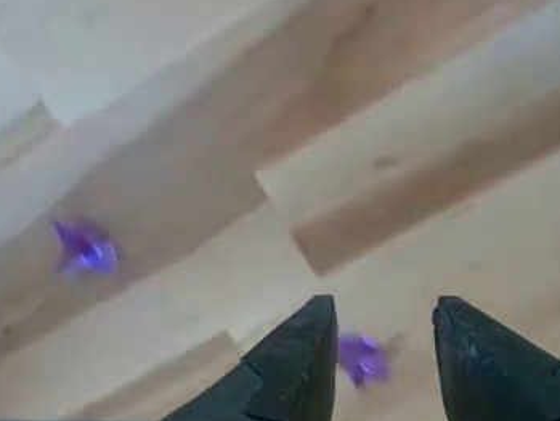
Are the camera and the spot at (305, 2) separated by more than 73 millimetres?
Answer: Yes
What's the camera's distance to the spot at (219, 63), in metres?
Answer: 0.174 metres
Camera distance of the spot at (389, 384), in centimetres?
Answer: 19.4 centimetres
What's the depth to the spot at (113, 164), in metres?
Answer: 0.186 metres
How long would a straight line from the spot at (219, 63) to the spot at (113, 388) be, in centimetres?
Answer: 12.8 centimetres
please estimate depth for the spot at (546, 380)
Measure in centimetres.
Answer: 6.5 centimetres
